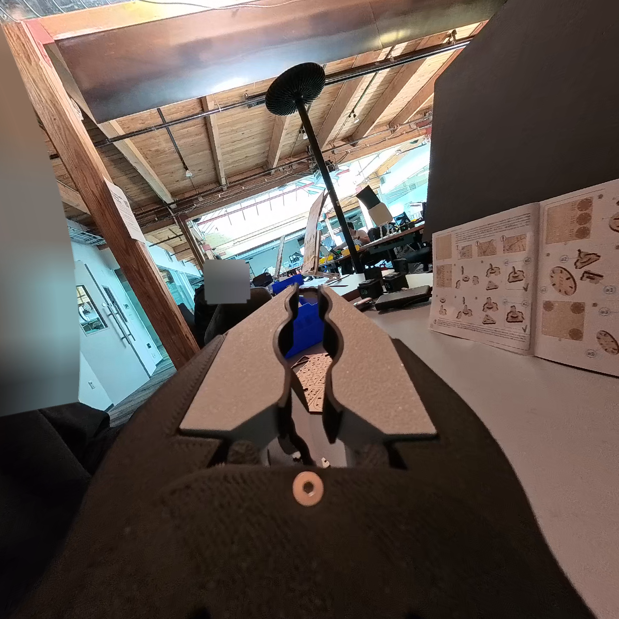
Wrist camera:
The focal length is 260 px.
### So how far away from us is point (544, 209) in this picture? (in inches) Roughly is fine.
The depth is 11 inches.

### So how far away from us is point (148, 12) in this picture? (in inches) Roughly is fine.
The depth is 70 inches.

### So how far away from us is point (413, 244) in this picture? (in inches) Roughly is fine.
The depth is 139 inches.

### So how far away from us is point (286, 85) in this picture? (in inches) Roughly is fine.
The depth is 61 inches.

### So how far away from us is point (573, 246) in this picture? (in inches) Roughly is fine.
The depth is 10 inches.

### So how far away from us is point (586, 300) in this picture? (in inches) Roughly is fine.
The depth is 10 inches.

